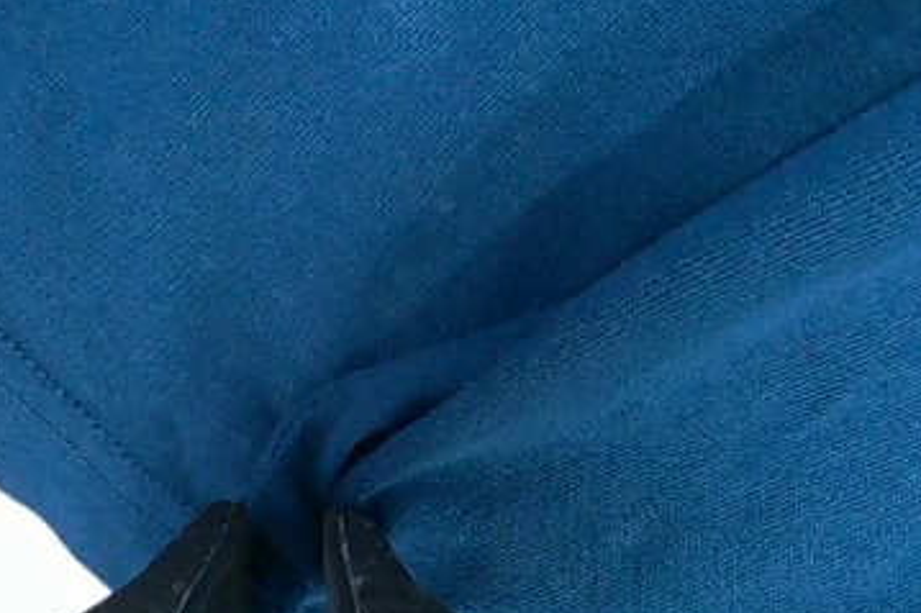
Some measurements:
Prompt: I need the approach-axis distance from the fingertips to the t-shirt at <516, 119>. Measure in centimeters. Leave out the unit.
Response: 1.8

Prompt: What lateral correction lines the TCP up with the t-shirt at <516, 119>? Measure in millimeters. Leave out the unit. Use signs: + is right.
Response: +29

